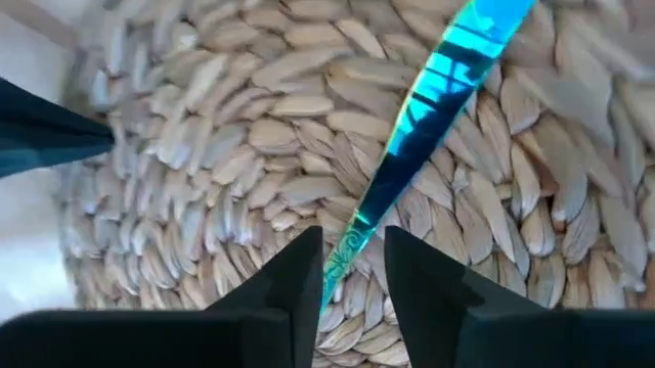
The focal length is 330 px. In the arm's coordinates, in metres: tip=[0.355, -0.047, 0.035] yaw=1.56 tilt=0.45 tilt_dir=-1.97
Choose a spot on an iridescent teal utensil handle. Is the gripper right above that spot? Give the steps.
Iridescent teal utensil handle: pixel (478, 34)
Going straight down, the gripper lands at: (383, 214)
Offset right in the picture ≈ 0.031 m
Offset up in the picture ≈ 0.068 m
Picture right, in the arm's axes = (cos(yaw), sin(yaw)) = (cos(1.56), sin(1.56)) = (0.011, 1.000)
Picture up, in the arm's axes = (-sin(yaw), cos(yaw)) = (-1.000, 0.011)
Move = offset right × picture right + offset up × picture up = 0.031 × (0.011, 1.000) + 0.068 × (-1.000, 0.011) = (-0.068, 0.032) m
Target = tip + move = (0.355, -0.047) + (-0.068, 0.032) = (0.287, -0.015) m
Length of the move = √((-0.068)² + 0.032²) = 0.075 m
Lined up (within 0.02 m)? 0.075 ≥ 0.02, so no
